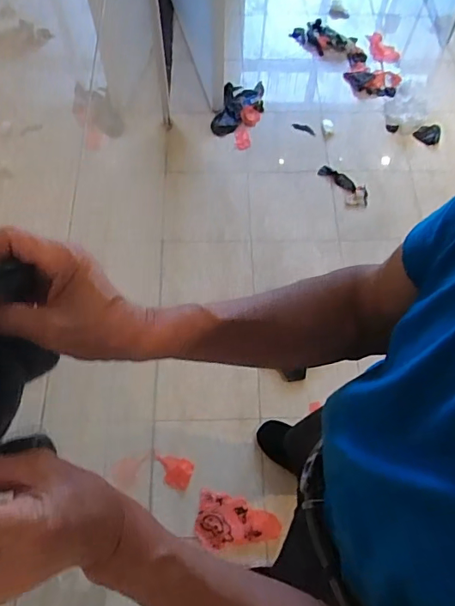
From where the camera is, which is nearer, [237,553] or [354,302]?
[354,302]

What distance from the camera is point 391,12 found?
1944 mm

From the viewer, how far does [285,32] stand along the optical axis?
2.14 m

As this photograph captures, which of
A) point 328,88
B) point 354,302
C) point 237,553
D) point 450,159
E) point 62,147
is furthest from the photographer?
point 62,147

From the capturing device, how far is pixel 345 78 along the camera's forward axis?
1.74 meters

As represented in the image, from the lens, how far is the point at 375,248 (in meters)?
1.43

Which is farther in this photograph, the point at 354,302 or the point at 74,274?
the point at 354,302

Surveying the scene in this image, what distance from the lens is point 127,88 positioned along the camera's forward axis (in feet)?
6.06

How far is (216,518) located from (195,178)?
1112 mm

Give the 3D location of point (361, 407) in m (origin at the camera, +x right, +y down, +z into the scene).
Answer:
(0.091, 0.071, 0.328)

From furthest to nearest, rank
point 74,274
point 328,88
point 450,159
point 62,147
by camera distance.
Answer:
point 62,147, point 328,88, point 450,159, point 74,274

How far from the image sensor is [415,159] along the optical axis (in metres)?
1.59

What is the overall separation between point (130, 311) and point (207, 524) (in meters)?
1.04

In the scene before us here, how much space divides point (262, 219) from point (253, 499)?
2.868ft

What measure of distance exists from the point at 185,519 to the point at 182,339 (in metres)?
1.01

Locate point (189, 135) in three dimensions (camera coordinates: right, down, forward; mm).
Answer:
(-145, -638, 1838)

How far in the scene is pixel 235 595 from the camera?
31.7cm

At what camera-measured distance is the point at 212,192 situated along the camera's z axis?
168.6cm

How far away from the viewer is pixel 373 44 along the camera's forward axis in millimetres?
1786

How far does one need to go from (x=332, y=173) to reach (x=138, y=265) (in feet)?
2.33

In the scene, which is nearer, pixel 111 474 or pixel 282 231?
pixel 111 474

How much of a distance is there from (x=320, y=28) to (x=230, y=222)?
0.87 metres

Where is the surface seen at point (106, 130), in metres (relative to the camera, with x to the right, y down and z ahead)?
(-0.440, -0.632, 1.765)
